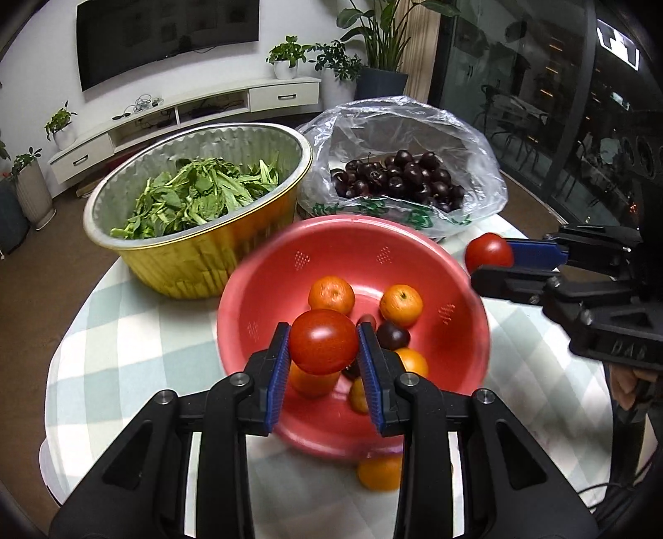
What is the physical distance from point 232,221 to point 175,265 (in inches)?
2.79

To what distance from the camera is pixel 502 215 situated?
124.4 centimetres

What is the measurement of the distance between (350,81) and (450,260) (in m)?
1.991

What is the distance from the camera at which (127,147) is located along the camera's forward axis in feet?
3.947

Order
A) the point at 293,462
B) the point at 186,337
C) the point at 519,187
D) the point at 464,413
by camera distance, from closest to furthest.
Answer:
the point at 464,413
the point at 293,462
the point at 186,337
the point at 519,187

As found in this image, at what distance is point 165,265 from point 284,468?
18.0 cm

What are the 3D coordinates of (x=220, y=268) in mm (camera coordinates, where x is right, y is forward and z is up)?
(-87, 204, -3)

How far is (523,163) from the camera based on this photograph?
182.0cm

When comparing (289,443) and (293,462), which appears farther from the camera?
(293,462)

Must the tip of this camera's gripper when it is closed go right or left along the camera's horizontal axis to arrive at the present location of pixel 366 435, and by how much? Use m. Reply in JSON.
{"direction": "right", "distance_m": 0.025}

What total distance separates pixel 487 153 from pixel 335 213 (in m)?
0.207

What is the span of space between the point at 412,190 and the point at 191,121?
165.2 centimetres

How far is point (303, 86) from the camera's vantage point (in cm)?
148.9

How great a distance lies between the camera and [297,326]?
0.109m

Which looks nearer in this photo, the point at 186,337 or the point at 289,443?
the point at 289,443

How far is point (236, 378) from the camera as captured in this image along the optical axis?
7.8 centimetres

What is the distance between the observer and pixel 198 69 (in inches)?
50.47

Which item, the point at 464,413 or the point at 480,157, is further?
the point at 480,157

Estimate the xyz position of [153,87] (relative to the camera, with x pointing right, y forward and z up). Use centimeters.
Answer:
(-122.5, 118.8, 128.4)

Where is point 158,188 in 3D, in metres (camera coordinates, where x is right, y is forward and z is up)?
(-0.189, 0.238, 0.088)

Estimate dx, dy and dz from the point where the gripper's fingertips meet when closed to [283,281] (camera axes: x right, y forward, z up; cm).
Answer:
(-3.4, 8.7, 2.1)

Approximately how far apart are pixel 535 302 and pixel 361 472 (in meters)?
0.142

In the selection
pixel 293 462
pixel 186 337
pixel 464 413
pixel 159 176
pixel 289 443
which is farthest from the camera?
pixel 159 176

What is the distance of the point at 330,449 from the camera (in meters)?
0.109

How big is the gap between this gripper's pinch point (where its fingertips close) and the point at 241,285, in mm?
78

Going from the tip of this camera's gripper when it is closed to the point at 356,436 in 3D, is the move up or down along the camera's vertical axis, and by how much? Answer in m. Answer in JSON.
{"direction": "down", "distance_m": 0.061}

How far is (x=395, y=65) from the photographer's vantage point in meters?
1.539
